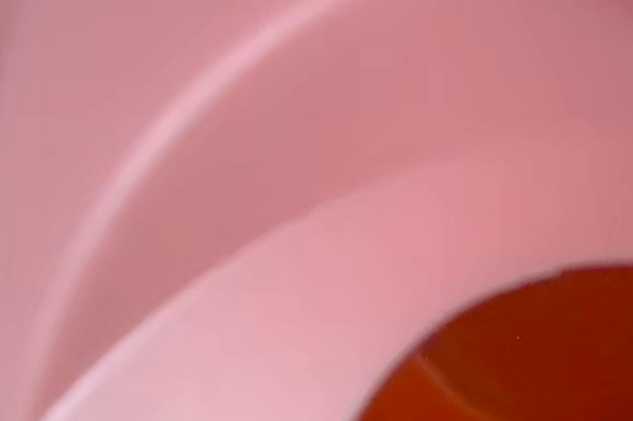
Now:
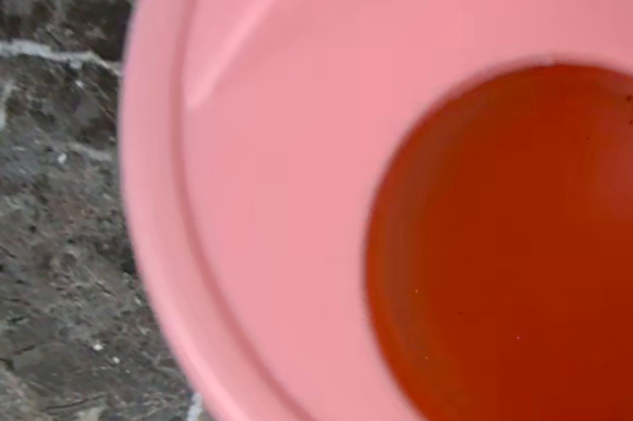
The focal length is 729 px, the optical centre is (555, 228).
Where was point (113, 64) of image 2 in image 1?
out of view
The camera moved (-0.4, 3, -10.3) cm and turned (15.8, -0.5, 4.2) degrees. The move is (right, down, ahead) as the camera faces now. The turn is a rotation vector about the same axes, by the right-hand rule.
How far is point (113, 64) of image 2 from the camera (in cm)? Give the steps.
In image 1: out of view, so can't triangulate
Estimated depth ~ 28.5 cm
